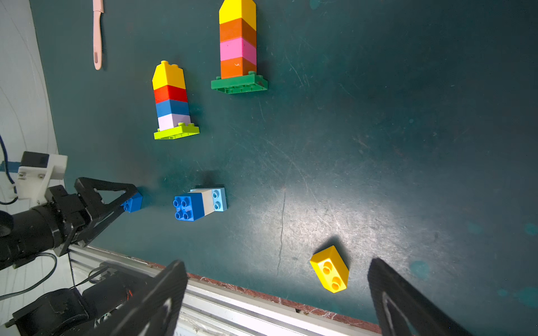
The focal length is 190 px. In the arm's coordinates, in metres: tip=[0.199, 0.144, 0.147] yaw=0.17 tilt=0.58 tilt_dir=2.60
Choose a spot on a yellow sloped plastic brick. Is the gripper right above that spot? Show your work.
Yellow sloped plastic brick: at (327, 264)
Spot straight below the gripper: (328, 201)
Gap right in the image: about 0.007 m
Gap up in the image: about -0.056 m
Image right, in the arm's axes = (cos(yaw), sin(yaw)) = (cos(0.17), sin(0.17)) = (0.986, 0.169)
Image up, in the arm's axes = (-sin(yaw), cos(yaw)) = (-0.169, 0.986)
Move = gap right * image right + gap up * image up = 0.007 * (0.986, 0.169) + (-0.056) * (-0.169, 0.986) = (0.016, -0.054) m
Target = tip + move = (0.199, 0.144) + (0.016, -0.054) = (0.215, 0.090) m
Length of the move = sqrt(0.016^2 + (-0.054)^2) = 0.056 m
Lined up (within 0.02 m)? 0.056 >= 0.02, so no
